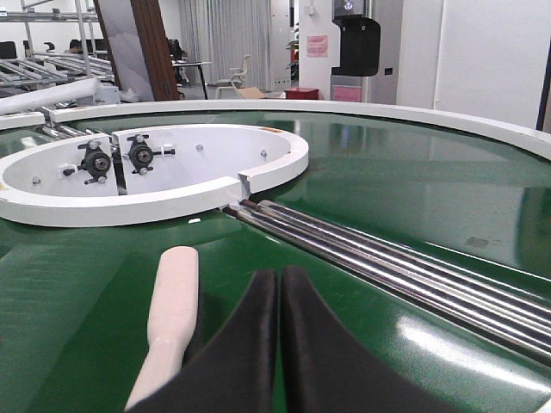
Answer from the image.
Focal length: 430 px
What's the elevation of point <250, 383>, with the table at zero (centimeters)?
Its height is 19.8 cm.
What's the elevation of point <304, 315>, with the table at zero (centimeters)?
It's 19.4 cm up.
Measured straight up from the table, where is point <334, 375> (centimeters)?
Its height is 19.8 cm.
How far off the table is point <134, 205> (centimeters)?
It's 3.4 cm up.
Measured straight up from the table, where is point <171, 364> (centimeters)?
Its height is 6.6 cm.
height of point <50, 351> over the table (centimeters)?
It's 0.0 cm up.
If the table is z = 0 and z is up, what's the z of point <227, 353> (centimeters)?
It's 19.6 cm up.
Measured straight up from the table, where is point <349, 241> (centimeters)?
Its height is 0.0 cm.
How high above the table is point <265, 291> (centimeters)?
It's 19.2 cm up.
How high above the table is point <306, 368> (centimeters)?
Its height is 19.7 cm.
